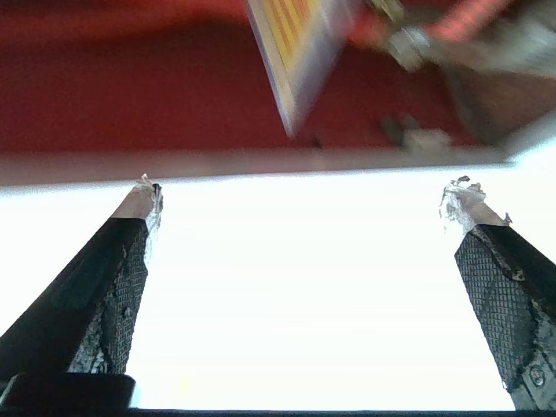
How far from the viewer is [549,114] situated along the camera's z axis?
31.0 centimetres

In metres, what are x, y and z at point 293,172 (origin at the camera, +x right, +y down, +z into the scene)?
(0.012, -0.028, 0.291)

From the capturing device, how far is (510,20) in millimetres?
285

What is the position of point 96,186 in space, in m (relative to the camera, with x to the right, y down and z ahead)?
(-0.116, -0.014, 0.238)

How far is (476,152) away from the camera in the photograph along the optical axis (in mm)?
343

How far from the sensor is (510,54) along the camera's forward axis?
0.290m

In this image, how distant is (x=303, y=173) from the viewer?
0.294 meters

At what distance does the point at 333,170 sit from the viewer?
30.7 centimetres

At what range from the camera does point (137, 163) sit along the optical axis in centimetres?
25.6

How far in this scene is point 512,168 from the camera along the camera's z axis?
33.5 centimetres

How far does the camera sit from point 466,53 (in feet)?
0.939
